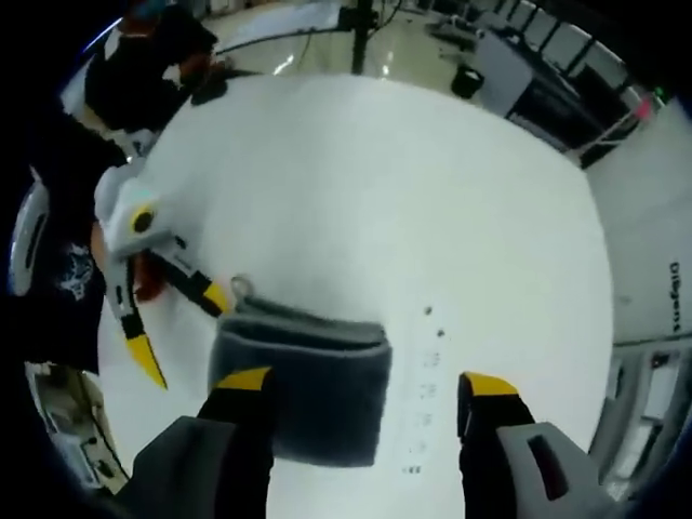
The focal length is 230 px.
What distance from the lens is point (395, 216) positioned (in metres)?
0.299

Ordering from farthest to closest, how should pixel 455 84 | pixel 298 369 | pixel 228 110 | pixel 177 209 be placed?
pixel 455 84, pixel 228 110, pixel 177 209, pixel 298 369

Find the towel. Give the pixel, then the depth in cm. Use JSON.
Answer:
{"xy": [308, 378], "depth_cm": 18.5}

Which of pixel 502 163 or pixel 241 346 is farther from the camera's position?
pixel 502 163

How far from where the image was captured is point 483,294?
288 mm

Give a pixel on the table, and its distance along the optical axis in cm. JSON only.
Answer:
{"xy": [378, 184], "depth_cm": 30.8}

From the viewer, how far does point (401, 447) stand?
0.230m

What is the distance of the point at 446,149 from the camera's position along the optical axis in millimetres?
342

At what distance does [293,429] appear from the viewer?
17.6 centimetres

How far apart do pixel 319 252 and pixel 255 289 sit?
92 millimetres

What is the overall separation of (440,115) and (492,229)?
26.0 centimetres

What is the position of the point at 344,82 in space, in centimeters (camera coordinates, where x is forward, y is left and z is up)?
(36.4, 3.4, 39.6)

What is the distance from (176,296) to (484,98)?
2.514 metres

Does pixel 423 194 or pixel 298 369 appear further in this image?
pixel 423 194

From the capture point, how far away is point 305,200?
0.292m

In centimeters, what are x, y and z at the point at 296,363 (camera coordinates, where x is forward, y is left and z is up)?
(18.7, 5.6, -8.3)

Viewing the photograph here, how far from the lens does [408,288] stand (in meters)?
0.279

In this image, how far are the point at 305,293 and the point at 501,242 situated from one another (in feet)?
0.978

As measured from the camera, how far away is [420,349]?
0.262m
